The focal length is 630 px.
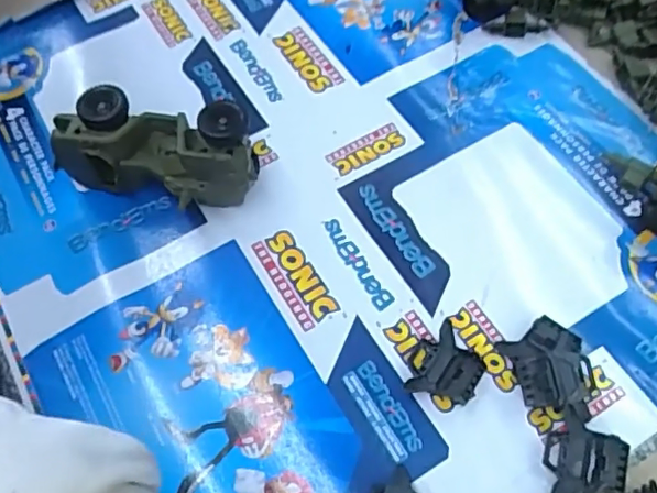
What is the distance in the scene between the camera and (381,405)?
50.1 cm

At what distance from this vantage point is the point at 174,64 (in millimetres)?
692

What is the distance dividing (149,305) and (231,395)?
0.113m

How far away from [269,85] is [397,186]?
18.6cm

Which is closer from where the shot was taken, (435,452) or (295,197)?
(435,452)

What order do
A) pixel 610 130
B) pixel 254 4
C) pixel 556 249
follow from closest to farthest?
1. pixel 556 249
2. pixel 610 130
3. pixel 254 4

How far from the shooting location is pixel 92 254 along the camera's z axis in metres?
0.579

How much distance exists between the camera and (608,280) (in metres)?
0.543

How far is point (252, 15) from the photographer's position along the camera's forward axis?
73.3cm

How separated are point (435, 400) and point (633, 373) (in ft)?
0.534

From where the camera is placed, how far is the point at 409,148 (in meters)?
0.622

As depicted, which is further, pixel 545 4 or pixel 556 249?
pixel 545 4

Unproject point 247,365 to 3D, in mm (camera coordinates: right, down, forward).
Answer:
(-67, 99, 520)

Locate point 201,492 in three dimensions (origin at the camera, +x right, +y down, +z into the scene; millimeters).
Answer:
(-95, 184, 472)

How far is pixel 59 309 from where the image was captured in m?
0.552

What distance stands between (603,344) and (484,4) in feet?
1.249

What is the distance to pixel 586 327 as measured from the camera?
1.715 ft

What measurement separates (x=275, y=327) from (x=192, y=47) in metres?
0.348

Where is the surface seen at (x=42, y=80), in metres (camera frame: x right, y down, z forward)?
(-0.309, -0.179, 0.681)

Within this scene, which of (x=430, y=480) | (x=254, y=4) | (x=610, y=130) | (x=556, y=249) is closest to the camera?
(x=430, y=480)

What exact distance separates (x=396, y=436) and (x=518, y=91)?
0.370 meters

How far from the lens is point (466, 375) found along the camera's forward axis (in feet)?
1.622
